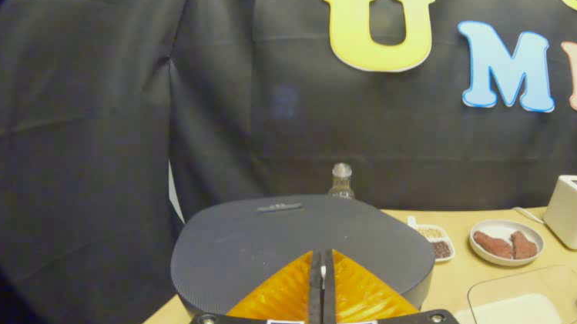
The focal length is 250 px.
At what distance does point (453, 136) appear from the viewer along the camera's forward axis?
0.606 m

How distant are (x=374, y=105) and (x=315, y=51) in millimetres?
251

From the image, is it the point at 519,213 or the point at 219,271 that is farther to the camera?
the point at 519,213

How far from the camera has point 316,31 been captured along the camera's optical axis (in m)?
0.638

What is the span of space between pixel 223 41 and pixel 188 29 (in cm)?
18.6

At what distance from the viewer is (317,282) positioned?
11.2cm

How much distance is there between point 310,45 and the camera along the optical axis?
0.654m

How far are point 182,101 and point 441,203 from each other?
0.969m

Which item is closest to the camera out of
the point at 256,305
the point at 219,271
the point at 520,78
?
the point at 256,305

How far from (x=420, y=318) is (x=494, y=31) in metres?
0.893

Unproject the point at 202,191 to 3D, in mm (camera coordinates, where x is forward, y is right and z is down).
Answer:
(905, -331, 131)

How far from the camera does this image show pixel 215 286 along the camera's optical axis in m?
0.136

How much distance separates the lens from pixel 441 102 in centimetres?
59.4

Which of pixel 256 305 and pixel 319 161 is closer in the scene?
pixel 256 305

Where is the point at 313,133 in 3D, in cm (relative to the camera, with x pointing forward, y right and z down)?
(72.8, 7.6, -9.7)

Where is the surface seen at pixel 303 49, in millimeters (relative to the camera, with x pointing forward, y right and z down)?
(662, 37, -379)

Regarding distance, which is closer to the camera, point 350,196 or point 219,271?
point 219,271

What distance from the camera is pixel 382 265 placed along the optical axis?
15.3 cm

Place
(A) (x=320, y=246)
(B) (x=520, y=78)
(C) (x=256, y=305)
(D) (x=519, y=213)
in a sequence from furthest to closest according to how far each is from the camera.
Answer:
(D) (x=519, y=213)
(B) (x=520, y=78)
(A) (x=320, y=246)
(C) (x=256, y=305)

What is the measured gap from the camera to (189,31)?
0.743 meters

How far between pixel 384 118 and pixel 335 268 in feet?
2.046

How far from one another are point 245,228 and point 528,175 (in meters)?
0.893

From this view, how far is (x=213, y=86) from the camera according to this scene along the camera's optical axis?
2.531 ft
